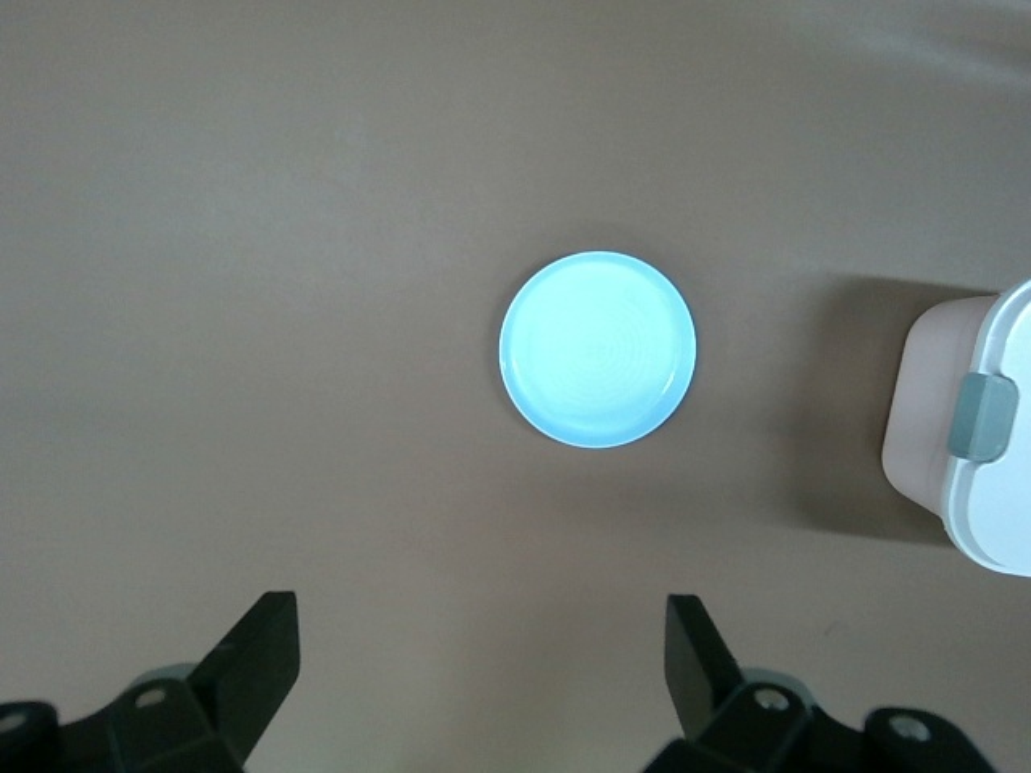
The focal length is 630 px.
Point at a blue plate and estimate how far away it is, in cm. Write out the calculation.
Location: (600, 350)
Edges: (498, 350), (696, 350)
Size in pixels = 696 - 498 = 198 px
Physical size ~ 18.7 cm
Distance from the camera = focal length * physical size / size in pixels = 630 * 18.7 / 198 = 59.5 cm
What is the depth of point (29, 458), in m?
0.611
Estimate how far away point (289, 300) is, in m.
0.594
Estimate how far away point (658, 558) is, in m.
0.634
